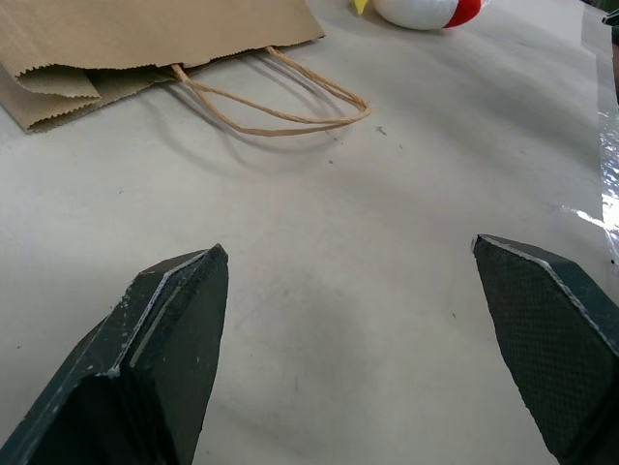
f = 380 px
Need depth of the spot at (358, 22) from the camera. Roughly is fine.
30 centimetres
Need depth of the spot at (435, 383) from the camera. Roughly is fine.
13 centimetres
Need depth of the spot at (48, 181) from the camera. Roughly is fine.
14 centimetres
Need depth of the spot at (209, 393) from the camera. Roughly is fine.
8 centimetres
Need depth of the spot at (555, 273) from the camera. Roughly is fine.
7 centimetres
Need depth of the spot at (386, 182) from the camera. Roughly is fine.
19 centimetres
